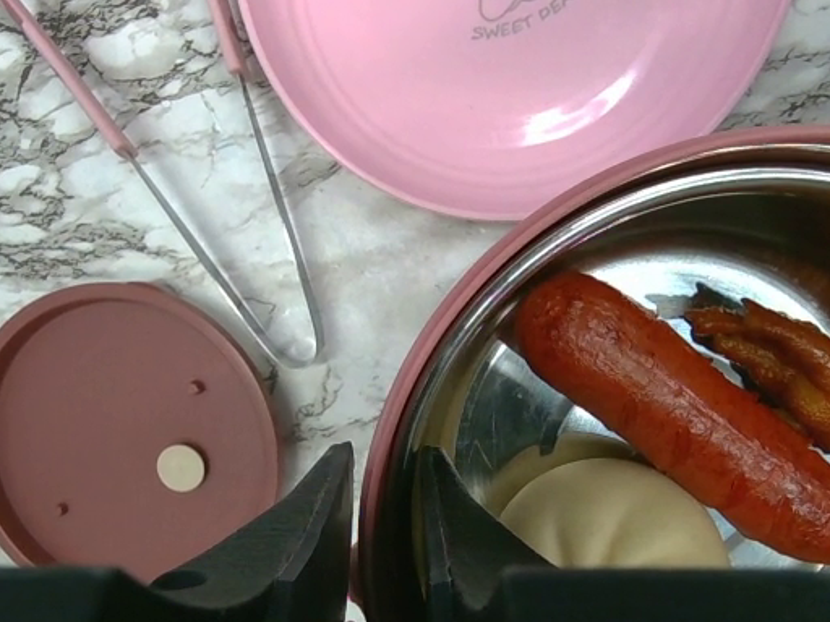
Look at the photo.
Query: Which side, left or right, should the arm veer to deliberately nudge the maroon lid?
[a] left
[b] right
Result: a
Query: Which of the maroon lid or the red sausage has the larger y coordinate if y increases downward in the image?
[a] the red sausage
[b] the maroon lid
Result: b
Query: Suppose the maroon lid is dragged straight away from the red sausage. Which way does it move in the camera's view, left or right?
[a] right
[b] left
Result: b
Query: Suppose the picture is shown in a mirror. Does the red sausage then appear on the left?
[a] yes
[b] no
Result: a
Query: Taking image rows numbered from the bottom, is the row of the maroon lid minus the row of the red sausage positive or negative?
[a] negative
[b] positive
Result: a
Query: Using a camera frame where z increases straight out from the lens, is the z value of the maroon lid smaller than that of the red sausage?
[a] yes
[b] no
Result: b
